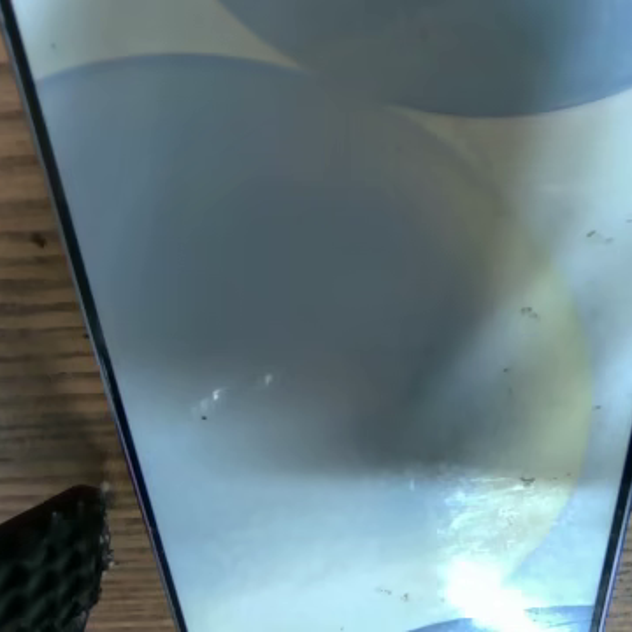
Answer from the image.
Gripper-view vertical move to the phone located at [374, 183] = up
